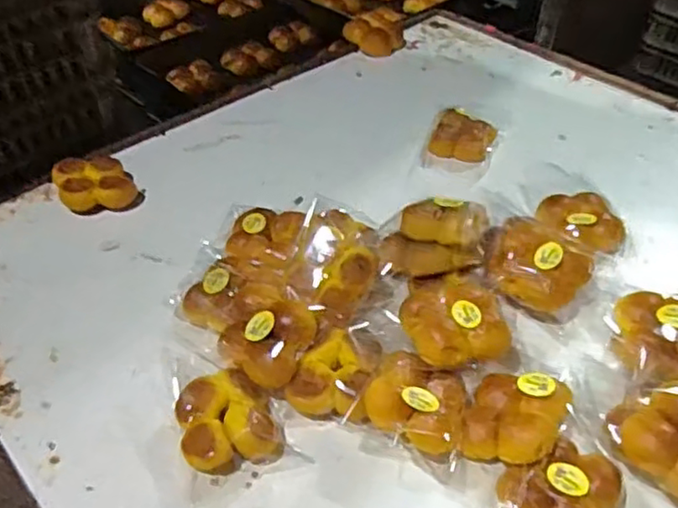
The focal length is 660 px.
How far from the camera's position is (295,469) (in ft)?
2.28

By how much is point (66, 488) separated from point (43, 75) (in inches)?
25.10

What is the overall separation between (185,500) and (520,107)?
841mm

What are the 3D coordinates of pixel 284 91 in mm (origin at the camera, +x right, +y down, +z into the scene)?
(-104, -307, 1264)

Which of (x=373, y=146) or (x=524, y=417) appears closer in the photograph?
(x=524, y=417)

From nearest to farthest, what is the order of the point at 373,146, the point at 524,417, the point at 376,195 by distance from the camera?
1. the point at 524,417
2. the point at 376,195
3. the point at 373,146

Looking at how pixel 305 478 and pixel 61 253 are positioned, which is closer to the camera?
pixel 305 478

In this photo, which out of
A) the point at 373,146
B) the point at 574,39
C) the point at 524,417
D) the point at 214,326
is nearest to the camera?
the point at 524,417

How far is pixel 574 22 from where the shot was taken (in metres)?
1.54

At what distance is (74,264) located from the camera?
0.92 metres

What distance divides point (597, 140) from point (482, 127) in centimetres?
19.4

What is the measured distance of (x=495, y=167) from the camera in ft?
3.49

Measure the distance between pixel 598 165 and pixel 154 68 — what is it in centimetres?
105.1

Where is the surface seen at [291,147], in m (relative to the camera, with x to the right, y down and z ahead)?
(-0.083, -0.184, 1.150)

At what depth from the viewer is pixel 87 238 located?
951 millimetres

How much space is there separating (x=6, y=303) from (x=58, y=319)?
0.290ft

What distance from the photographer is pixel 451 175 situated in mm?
1060

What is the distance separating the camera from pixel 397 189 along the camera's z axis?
106.1 cm

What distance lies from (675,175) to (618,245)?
244 millimetres

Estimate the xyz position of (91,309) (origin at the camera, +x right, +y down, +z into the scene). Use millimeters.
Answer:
(-328, 73, 856)

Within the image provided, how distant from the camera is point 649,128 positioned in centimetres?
114.9

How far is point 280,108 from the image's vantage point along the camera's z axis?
1.23 metres

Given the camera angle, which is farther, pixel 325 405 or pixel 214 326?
pixel 214 326
